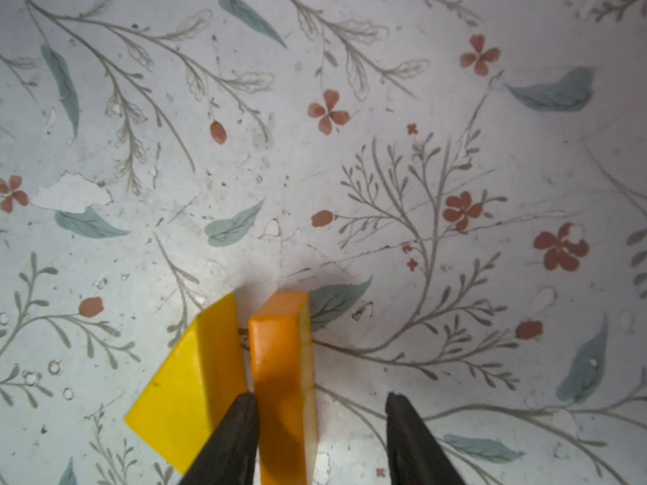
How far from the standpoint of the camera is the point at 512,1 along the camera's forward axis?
0.106 metres

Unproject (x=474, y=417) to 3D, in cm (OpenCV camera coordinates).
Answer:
(5.6, 6.1, 12.1)

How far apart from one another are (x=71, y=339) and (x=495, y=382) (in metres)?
0.168

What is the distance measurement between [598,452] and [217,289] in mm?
151

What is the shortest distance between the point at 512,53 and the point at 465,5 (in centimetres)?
2.3

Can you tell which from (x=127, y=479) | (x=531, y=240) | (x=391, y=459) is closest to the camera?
(x=391, y=459)

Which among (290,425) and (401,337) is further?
(401,337)

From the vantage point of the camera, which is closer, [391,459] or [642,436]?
[391,459]

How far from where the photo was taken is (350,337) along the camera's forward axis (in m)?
0.123

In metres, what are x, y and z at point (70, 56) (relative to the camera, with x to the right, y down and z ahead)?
(-0.099, -0.068, 0.123)

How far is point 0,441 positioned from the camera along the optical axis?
142 millimetres

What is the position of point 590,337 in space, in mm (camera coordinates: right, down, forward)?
(95, 31, 114)

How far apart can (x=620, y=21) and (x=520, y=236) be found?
0.239 feet

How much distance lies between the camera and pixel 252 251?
0.404 ft

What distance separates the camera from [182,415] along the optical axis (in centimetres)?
9.9

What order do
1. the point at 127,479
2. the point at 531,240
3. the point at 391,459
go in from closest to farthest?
the point at 391,459 → the point at 531,240 → the point at 127,479

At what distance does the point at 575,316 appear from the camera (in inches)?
4.49

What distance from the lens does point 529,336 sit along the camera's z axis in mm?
116

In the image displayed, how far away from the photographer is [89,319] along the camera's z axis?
133 millimetres

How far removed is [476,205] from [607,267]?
0.049m

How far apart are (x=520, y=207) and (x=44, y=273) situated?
0.187 meters

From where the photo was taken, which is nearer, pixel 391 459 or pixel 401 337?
pixel 391 459

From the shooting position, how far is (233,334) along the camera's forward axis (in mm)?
121
